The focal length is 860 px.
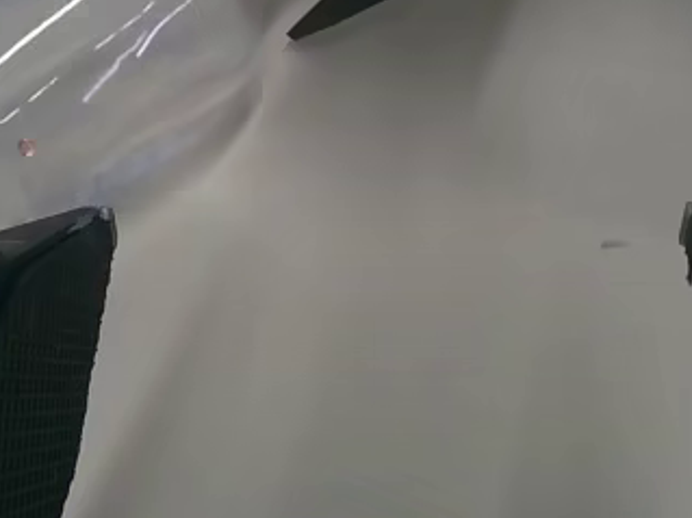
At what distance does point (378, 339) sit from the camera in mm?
203

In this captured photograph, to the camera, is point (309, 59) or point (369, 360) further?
point (309, 59)

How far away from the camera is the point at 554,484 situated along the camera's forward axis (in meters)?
0.17

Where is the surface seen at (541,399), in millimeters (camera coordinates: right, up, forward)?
(42, -30, 189)

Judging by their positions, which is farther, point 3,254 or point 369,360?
point 369,360

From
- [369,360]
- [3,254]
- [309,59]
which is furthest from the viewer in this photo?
[309,59]

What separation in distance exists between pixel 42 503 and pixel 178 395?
11.7 cm

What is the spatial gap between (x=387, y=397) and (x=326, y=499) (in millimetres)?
27

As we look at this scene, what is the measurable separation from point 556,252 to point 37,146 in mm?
135

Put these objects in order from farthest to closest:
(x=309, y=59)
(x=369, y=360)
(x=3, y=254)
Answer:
(x=309, y=59) → (x=369, y=360) → (x=3, y=254)

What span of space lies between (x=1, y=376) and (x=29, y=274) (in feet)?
0.03

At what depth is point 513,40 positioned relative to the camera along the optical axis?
0.27 metres

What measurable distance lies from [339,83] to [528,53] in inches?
2.40

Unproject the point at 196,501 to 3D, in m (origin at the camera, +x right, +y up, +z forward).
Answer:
(-0.030, -0.048, 0.177)

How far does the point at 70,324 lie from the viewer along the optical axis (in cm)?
8.7

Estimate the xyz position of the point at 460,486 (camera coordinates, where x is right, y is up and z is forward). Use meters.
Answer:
(0.023, -0.045, 0.176)

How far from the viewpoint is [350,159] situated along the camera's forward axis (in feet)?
0.80

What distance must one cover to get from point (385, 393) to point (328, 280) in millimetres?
36

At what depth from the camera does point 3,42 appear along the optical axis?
21.2cm

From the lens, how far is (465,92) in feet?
0.85

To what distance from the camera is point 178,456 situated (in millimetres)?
184

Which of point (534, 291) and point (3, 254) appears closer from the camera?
point (3, 254)

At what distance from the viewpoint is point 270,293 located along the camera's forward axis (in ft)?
0.70
